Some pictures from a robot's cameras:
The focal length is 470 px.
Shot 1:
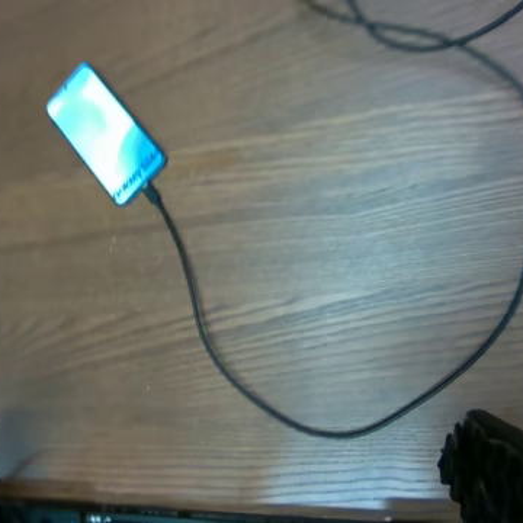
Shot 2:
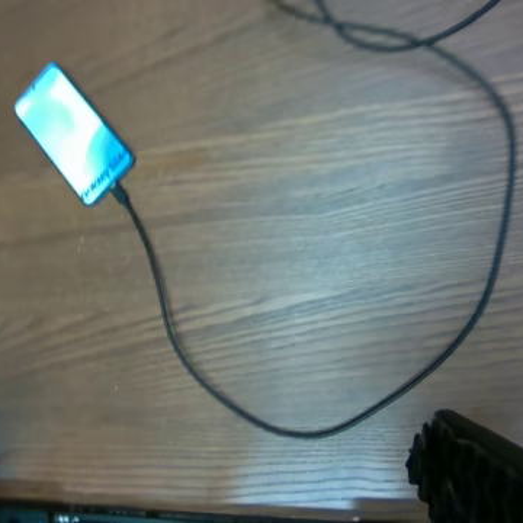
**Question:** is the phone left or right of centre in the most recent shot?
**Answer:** left

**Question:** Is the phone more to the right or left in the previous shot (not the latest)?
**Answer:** left

